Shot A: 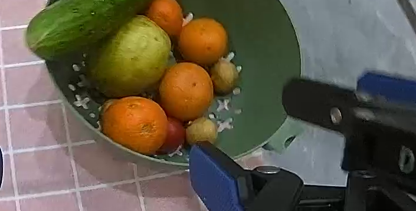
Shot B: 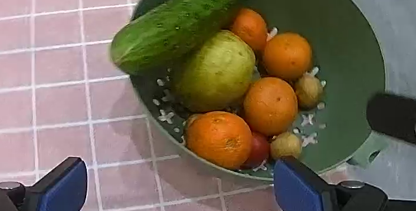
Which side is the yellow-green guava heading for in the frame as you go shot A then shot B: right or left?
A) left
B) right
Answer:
B
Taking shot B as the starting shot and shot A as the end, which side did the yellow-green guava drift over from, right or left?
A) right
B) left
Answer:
A
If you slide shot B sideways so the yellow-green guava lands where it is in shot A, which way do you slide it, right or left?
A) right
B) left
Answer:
B
